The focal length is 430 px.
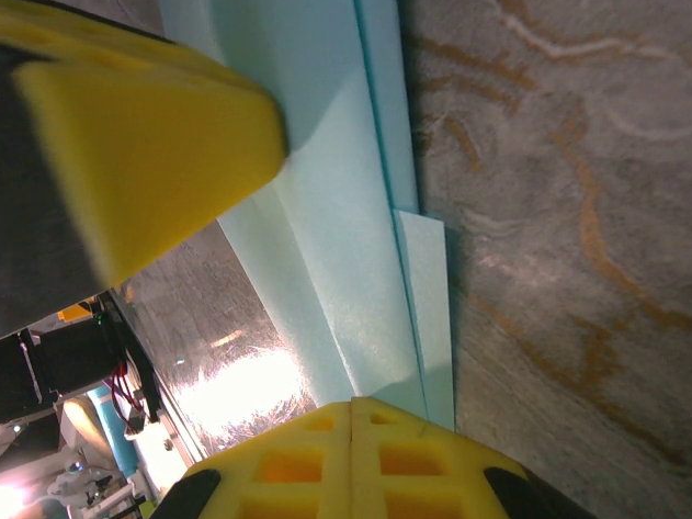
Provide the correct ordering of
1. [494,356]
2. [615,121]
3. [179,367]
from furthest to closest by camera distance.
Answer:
1. [179,367]
2. [494,356]
3. [615,121]

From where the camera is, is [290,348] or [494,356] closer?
[494,356]

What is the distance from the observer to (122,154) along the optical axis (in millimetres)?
61

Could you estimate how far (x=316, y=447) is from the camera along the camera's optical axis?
7.1 cm

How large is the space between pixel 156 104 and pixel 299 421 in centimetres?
5.9

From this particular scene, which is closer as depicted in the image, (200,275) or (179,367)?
(200,275)

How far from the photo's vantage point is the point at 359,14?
6.1cm

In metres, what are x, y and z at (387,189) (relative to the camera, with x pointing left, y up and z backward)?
(-0.007, 0.011, -0.069)

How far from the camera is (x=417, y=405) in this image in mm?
80

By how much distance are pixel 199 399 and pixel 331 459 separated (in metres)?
0.192

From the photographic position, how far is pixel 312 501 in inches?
2.27

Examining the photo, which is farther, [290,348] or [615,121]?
[290,348]

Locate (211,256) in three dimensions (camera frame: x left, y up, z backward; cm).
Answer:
(4.7, 0.1, -15.0)

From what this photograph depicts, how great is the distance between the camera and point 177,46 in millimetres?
92

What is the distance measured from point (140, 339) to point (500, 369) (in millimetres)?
351

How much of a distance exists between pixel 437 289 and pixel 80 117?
0.056m

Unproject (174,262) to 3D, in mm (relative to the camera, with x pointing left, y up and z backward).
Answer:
(77, -2, -193)

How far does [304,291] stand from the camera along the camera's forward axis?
101mm

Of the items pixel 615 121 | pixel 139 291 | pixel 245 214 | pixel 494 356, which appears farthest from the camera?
pixel 139 291

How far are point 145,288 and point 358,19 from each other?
251 millimetres

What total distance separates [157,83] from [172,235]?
0.024 metres

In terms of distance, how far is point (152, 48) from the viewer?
0.082 meters

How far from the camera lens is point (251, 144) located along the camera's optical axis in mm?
77
